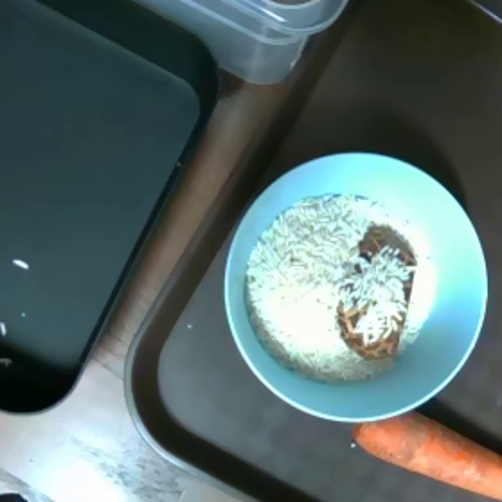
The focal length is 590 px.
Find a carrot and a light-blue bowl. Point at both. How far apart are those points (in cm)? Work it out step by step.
Carrot: at (411, 441), depth ≈ 28.6 cm
Light-blue bowl: at (366, 173), depth ≈ 28.0 cm
Offset across the image ≈ 13.2 cm
Depth offset = 28.6 − 28.0 = 0.6 cm
Distance = √(offset across the image² + depth offset²) = √(13.2² + 0.6²) = 13.2 cm
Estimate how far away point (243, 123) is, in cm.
30.0
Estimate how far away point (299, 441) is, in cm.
31.0
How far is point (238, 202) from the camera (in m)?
0.299
